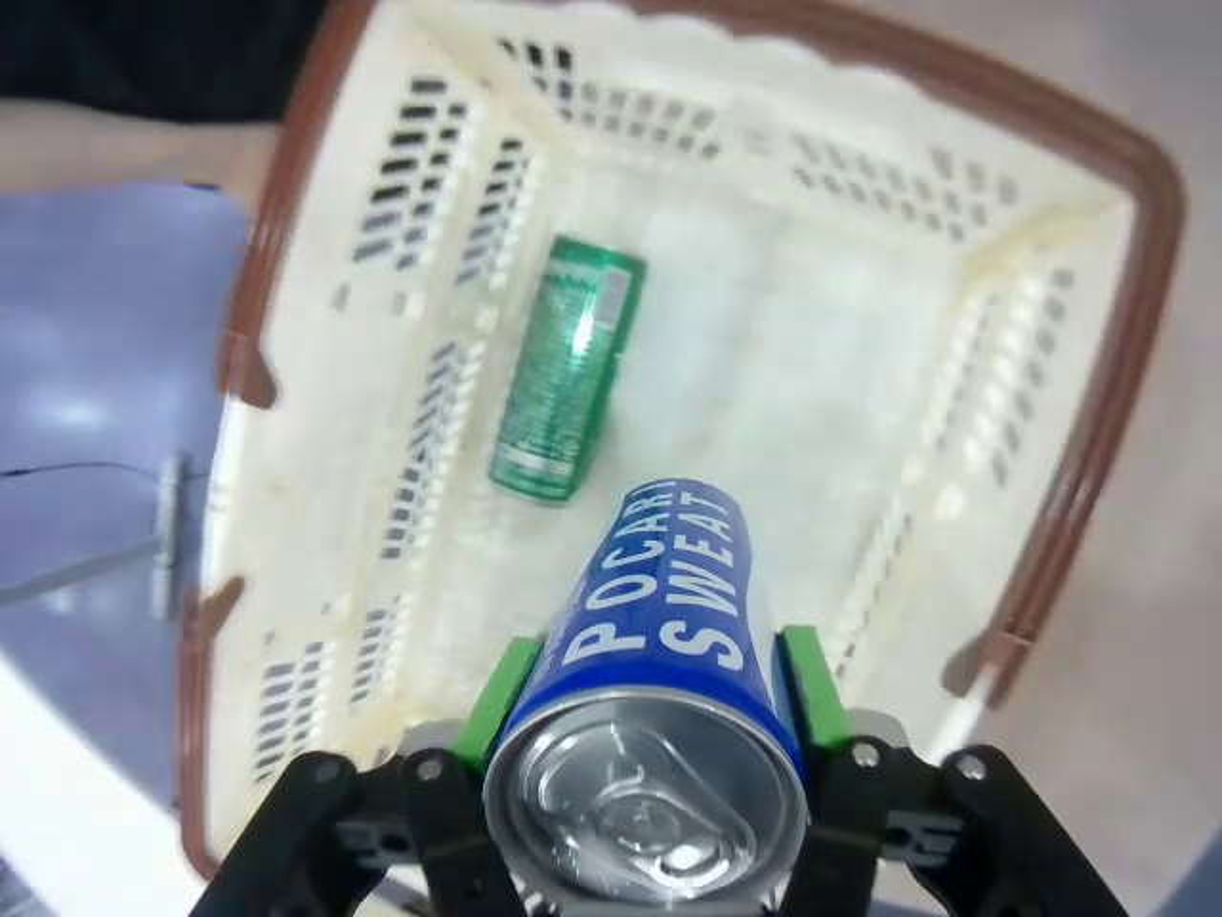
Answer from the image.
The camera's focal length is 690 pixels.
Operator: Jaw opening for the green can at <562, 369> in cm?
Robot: around 4.7 centimeters
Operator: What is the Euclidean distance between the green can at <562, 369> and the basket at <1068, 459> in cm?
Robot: around 22.9 centimeters
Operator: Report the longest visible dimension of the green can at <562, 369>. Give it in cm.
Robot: around 12.3 centimeters
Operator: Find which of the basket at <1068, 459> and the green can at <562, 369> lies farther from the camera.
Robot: the green can
